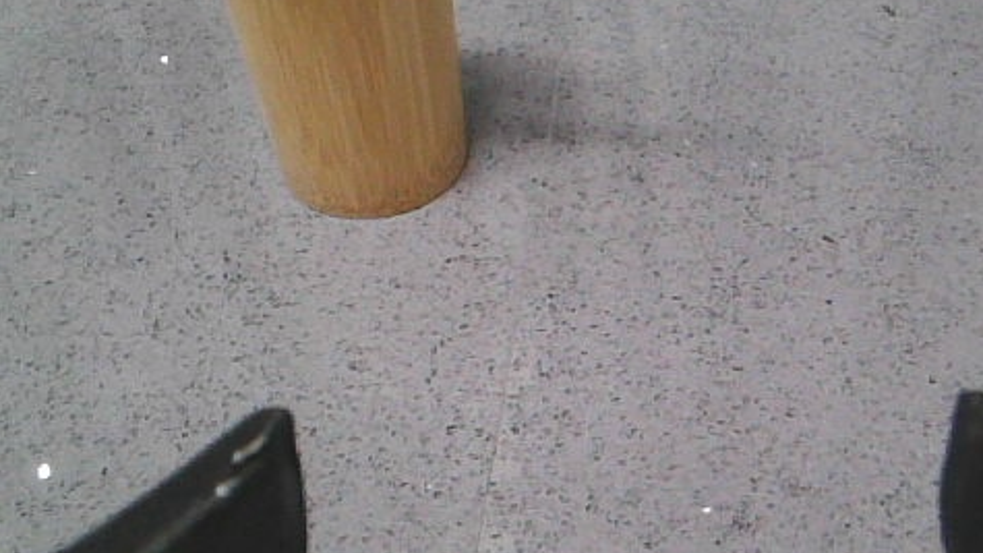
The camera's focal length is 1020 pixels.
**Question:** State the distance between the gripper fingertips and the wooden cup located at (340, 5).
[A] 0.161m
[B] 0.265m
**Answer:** B

